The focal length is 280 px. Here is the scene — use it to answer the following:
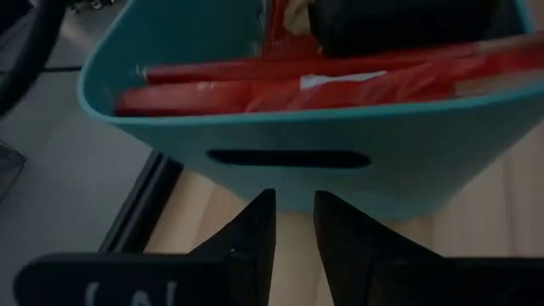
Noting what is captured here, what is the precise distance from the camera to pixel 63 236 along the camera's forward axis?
1436mm

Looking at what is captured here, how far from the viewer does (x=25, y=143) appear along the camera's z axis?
2062 mm

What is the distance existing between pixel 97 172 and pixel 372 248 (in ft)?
6.239

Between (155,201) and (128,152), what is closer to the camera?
(155,201)

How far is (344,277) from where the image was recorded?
7.5cm

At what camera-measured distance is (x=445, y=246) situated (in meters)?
0.146

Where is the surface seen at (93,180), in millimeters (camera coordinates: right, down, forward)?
(-1052, 145, 1595)

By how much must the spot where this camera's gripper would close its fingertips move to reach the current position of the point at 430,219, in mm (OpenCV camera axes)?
(79, 17, 46)

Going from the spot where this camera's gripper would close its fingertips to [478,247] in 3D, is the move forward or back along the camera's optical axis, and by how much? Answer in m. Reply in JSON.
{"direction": "forward", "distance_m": 0.031}

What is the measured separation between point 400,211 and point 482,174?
0.057 m

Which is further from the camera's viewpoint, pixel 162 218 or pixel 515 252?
pixel 162 218

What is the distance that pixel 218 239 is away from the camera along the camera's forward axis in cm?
6.6

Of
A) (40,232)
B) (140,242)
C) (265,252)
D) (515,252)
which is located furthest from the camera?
(40,232)

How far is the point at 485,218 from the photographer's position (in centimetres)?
14.7

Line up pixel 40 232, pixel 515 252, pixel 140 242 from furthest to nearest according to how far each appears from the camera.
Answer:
pixel 40 232, pixel 140 242, pixel 515 252

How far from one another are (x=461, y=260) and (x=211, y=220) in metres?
0.184

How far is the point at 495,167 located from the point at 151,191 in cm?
23.3

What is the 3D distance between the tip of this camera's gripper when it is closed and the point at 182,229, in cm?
13.0

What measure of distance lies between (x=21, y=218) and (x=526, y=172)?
7.341 ft

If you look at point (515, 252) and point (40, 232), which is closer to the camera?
point (515, 252)

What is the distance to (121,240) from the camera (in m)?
0.200

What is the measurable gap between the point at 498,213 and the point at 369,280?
130 mm

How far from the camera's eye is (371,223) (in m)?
0.075

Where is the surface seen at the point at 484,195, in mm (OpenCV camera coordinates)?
(118, 22, 152)

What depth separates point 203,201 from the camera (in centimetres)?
21.4

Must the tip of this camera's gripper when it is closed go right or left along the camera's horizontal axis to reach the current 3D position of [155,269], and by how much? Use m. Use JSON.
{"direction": "left", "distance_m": 0.025}

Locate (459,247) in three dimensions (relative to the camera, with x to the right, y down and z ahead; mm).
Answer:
(98, 48, 144)
